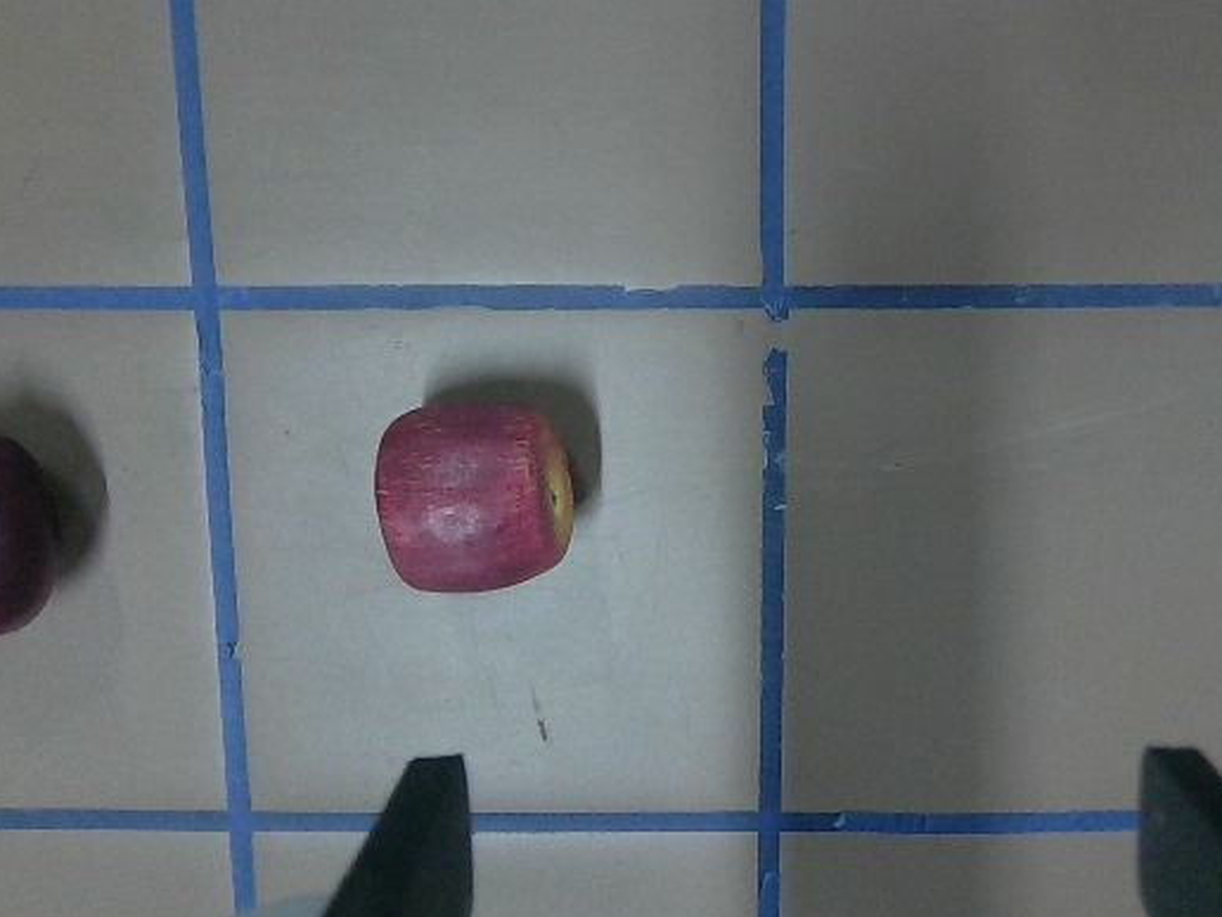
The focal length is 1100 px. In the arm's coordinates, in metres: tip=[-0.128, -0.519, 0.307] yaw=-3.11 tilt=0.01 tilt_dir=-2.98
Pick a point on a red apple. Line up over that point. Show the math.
Red apple: at (472, 477)
Going straight down, the gripper lands at: (737, 433)
Error right in the image: about -0.101 m
Error up in the image: about -0.004 m
Image right, in the arm's axes = (cos(yaw), sin(yaw)) = (cos(-3.11), sin(-3.11)) = (-1.000, -0.032)
Image up, in the arm's axes = (-sin(yaw), cos(yaw)) = (0.032, -1.000)
Move = error right * image right + error up * image up = -0.101 * (-1.000, -0.032) + (-0.004) * (0.032, -1.000) = (0.101, 0.007) m
Goal = tip + move = (-0.128, -0.519) + (0.101, 0.007) = (-0.027, -0.512) m
Length of the move = sqrt(0.101^2 + 0.007^2) = 0.101 m
Already lined up (within 0.02 m)? 0.101 >= 0.02, so no
